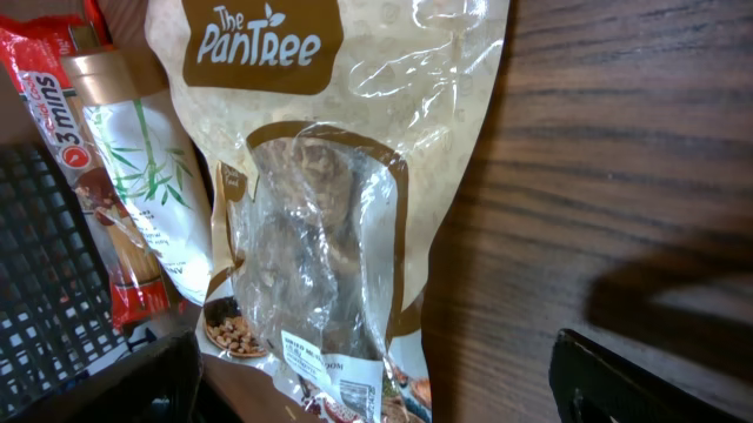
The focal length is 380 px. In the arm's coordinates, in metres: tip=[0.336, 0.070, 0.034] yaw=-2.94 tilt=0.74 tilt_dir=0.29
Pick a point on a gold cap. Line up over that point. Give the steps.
Gold cap: pixel (115, 75)
Going straight down, the gripper lands at: (468, 267)
Gap right in the picture ≈ -0.197 m
Gap up in the picture ≈ 0.043 m
Picture right, in the arm's axes = (cos(yaw), sin(yaw)) = (cos(-2.94), sin(-2.94)) = (-0.980, -0.200)
Picture up, in the arm's axes = (-sin(yaw), cos(yaw)) = (0.200, -0.980)
Move = gap right × picture right + gap up × picture up = -0.197 × (-0.980, -0.200) + 0.043 × (0.200, -0.980) = (0.202, -0.003) m
New position = tip + move = (0.336, 0.070) + (0.202, -0.003) = (0.538, 0.067) m
Length of the move = √(0.202² + (-0.003)²) = 0.202 m
Lined up to begin with (within 0.02 m)? 0.202 ≥ 0.02, so no
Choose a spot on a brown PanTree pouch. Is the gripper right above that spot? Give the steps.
Brown PanTree pouch: pixel (331, 89)
Going straight down, the gripper lands at: (468, 267)
Gap right in the picture ≈ -0.040 m
Gap up in the picture ≈ 0.054 m
Picture right, in the arm's axes = (cos(yaw), sin(yaw)) = (cos(-2.94), sin(-2.94)) = (-0.980, -0.200)
Picture up, in the arm's axes = (-sin(yaw), cos(yaw)) = (0.200, -0.980)
Move = gap right × picture right + gap up × picture up = -0.040 × (-0.980, -0.200) + 0.054 × (0.200, -0.980) = (0.050, -0.045) m
New position = tip + move = (0.336, 0.070) + (0.050, -0.045) = (0.386, 0.025) m
Length of the move = √(0.050² + (-0.045)²) = 0.067 m
Lined up (within 0.02 m)? 0.067 ≥ 0.02, so no
